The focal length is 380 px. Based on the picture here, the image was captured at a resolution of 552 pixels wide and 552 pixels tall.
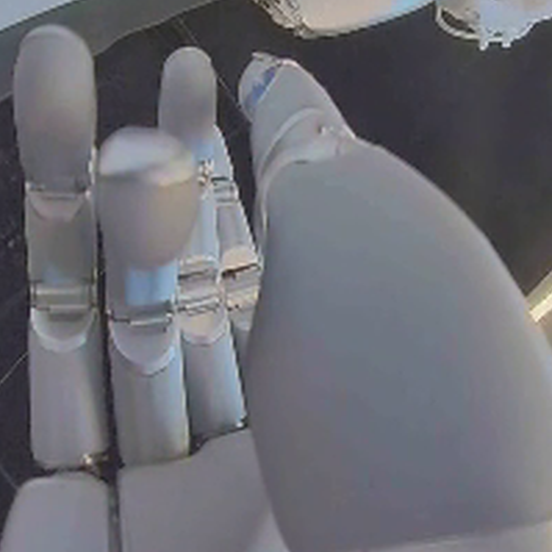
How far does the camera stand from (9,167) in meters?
0.65

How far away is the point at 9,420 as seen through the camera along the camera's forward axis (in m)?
0.60

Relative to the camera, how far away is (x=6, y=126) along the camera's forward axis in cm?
64.3

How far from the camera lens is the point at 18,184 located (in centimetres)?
65.0

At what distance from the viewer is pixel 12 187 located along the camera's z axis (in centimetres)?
64.6

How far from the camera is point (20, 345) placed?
63.0 cm
